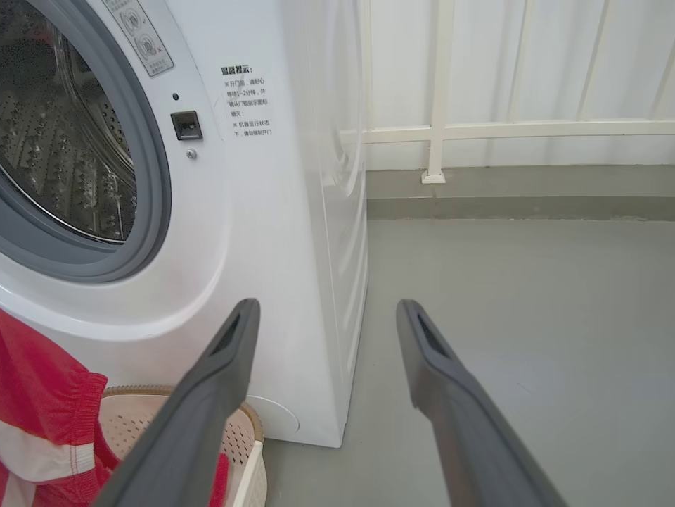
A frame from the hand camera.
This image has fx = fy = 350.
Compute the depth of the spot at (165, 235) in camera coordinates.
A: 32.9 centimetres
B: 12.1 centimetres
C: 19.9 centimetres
A
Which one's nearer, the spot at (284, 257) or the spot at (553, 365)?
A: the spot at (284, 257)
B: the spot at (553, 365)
A
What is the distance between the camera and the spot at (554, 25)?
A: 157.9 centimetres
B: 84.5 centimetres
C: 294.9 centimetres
B
